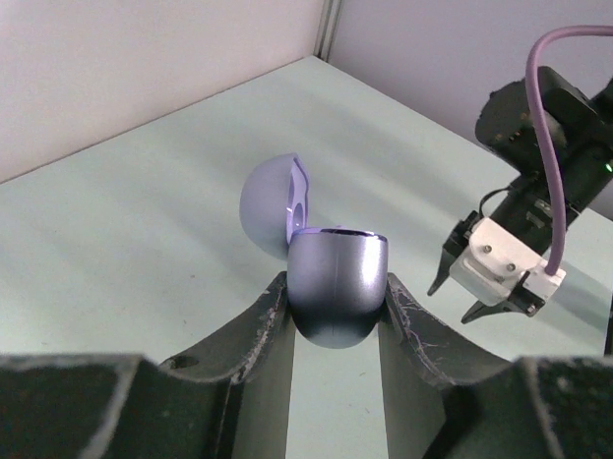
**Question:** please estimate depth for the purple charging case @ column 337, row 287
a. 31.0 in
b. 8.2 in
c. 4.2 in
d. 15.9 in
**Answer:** c.

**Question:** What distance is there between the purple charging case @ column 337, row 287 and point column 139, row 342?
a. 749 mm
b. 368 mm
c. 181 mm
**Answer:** b.

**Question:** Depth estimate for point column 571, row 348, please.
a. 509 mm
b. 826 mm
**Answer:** a.

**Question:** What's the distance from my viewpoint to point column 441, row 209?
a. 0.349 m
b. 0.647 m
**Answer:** b.

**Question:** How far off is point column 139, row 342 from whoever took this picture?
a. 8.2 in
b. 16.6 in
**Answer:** b.

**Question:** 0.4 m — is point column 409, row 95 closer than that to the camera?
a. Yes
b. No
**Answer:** b.

